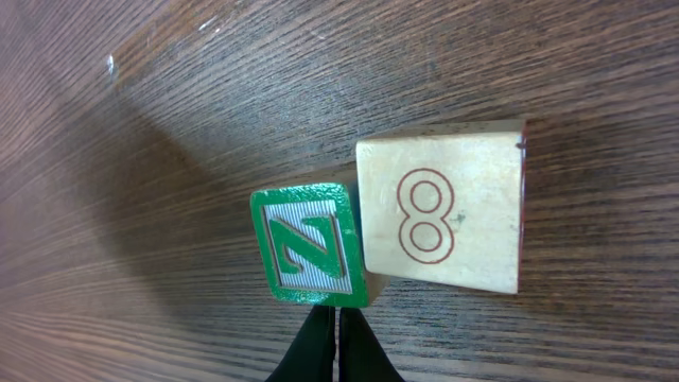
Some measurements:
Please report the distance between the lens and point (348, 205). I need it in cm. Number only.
7
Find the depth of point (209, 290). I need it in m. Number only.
0.16
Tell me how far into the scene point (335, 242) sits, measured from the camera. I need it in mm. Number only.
75
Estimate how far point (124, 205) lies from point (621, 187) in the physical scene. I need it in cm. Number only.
20
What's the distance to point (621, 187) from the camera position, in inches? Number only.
3
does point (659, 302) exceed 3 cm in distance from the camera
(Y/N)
Y
